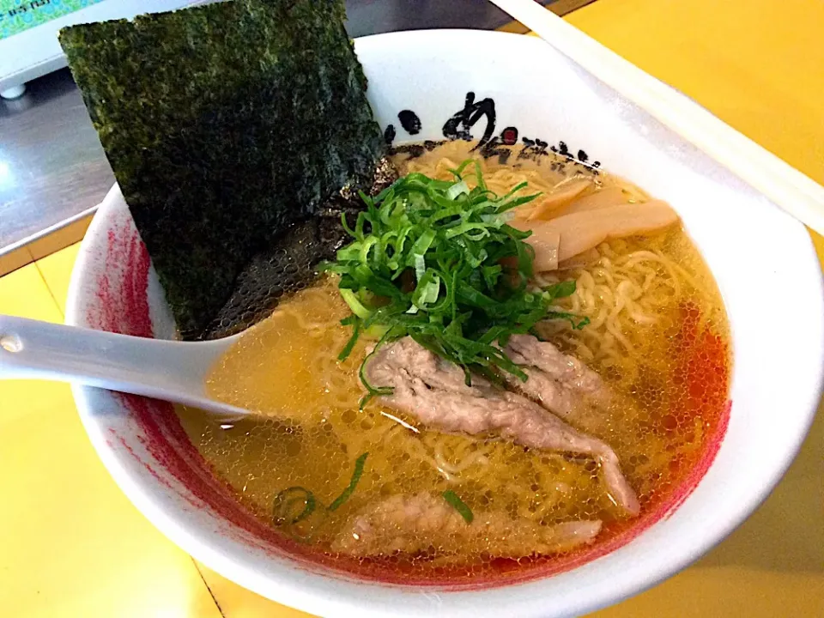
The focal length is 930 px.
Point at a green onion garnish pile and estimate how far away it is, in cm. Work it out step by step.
Pixel: (443, 273)
Endpoints: (345, 227), (579, 327)
Apparent size = sqrt((579 - 345)^2 + (327 - 227)^2) = 254 px
Real size: about 7.6 cm
Distance from the camera = focal length * real size / apparent size = 930 * 7.6 / 254 = 27.8 cm
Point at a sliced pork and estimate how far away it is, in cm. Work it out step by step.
Pixel: (481, 409)
Endpoints: (371, 360), (633, 492)
Apparent size = sqrt((633 - 371)^2 + (492 - 360)^2) = 293 px
Real size: about 8.4 cm
Distance from the camera = focal length * real size / apparent size = 930 * 8.4 / 293 = 26.7 cm
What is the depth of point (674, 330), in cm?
29.1
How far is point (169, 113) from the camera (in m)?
0.272
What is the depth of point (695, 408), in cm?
26.7
